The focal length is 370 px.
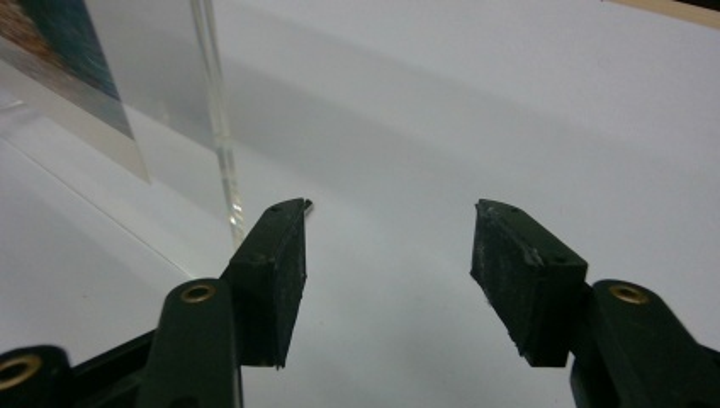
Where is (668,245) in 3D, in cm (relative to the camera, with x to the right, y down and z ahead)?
(17.0, 2.3, 20.2)

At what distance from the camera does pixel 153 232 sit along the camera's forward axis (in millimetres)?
209

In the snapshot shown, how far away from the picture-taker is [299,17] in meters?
0.341

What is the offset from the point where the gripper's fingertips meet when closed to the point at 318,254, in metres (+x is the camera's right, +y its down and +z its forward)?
(-0.031, 0.021, 0.088)

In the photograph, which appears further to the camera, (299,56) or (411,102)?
(299,56)

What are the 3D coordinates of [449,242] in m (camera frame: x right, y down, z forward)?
(0.050, 0.021, 0.204)

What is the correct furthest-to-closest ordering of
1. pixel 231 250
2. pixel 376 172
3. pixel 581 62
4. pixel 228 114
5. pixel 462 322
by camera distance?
pixel 581 62 → pixel 228 114 → pixel 376 172 → pixel 231 250 → pixel 462 322

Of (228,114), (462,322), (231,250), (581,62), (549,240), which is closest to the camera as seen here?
(549,240)

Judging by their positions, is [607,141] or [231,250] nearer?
[231,250]

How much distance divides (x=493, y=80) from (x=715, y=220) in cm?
16.2

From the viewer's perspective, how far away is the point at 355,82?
284 mm

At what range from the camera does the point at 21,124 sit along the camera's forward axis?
26.2 centimetres

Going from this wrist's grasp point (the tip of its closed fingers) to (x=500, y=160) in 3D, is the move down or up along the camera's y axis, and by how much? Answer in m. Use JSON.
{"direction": "up", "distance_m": 0.034}

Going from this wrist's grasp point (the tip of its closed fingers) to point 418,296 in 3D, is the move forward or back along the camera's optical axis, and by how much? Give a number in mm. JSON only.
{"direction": "forward", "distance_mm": 74}

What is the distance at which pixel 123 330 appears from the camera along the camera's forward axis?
177mm

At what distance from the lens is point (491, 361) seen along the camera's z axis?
0.554ft

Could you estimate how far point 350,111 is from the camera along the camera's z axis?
266 mm

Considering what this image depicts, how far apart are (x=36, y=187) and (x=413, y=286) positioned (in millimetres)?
238

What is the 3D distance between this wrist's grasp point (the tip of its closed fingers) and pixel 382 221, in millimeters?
100

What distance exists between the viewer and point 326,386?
6.41 inches

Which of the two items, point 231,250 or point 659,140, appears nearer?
point 231,250

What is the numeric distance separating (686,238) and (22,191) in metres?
0.392

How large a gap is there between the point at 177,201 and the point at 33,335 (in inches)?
3.61

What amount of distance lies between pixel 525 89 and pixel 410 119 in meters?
0.095

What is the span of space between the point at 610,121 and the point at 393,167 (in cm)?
15.8

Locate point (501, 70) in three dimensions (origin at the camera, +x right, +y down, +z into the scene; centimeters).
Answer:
(11.2, -10.4, 28.9)

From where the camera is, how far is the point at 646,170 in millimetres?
231
